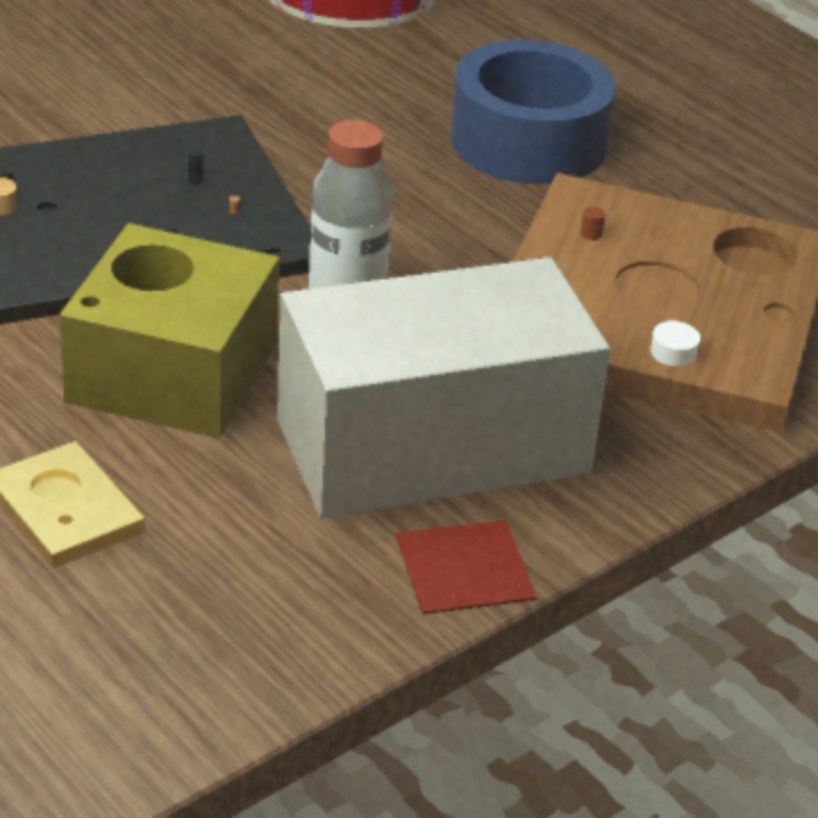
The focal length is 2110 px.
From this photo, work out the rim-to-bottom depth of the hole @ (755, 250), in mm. 15 mm.
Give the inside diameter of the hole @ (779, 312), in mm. 19 mm.
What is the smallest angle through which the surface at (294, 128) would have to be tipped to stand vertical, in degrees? 90 degrees.
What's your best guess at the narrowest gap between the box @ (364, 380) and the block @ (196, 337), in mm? 24 mm.
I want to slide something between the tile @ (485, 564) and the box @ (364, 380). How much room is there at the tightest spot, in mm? 21 mm.
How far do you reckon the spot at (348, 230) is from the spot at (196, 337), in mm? 123 mm.
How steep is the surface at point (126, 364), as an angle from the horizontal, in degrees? 90 degrees.
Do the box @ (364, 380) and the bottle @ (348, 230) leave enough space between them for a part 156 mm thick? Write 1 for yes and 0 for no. 0
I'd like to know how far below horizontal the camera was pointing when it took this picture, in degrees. 38 degrees.
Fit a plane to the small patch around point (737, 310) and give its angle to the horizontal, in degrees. 0 degrees.
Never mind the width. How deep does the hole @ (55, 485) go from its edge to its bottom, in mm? 6 mm.
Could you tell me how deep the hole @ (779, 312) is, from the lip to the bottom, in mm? 4 mm.
